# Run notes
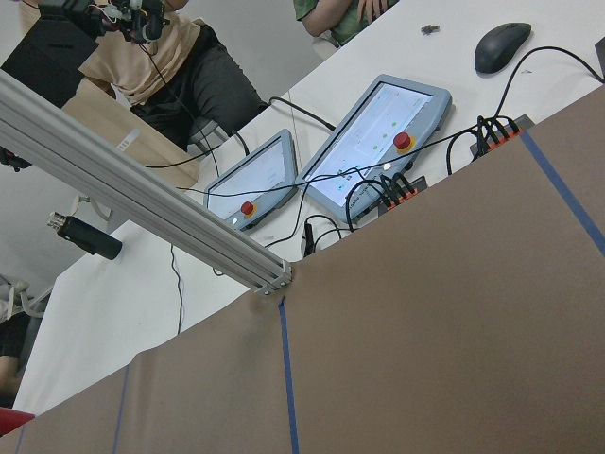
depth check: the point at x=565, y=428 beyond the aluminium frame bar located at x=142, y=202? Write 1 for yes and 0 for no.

0

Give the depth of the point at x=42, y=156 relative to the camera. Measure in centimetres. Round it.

46

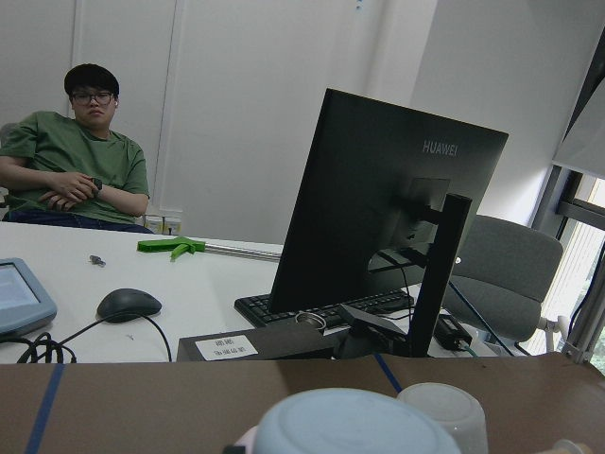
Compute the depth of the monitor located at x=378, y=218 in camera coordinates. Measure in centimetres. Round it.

67

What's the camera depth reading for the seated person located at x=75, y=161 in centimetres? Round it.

163

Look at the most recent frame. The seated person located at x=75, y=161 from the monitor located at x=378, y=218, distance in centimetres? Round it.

139

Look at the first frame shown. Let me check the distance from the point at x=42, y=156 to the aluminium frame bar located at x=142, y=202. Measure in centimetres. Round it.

11

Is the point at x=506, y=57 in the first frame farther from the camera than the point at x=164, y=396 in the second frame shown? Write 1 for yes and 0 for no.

1

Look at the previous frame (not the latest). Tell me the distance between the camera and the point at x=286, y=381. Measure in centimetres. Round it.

59

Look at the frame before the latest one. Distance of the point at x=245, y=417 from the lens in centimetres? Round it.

60

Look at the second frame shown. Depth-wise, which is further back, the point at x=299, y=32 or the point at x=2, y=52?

point at x=299, y=32

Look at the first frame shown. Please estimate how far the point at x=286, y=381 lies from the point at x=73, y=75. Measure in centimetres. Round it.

92

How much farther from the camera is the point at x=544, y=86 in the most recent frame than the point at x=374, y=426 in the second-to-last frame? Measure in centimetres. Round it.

158

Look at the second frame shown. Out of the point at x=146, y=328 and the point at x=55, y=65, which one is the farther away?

point at x=55, y=65

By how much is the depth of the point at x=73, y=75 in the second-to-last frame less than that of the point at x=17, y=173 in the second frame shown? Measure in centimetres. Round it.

45

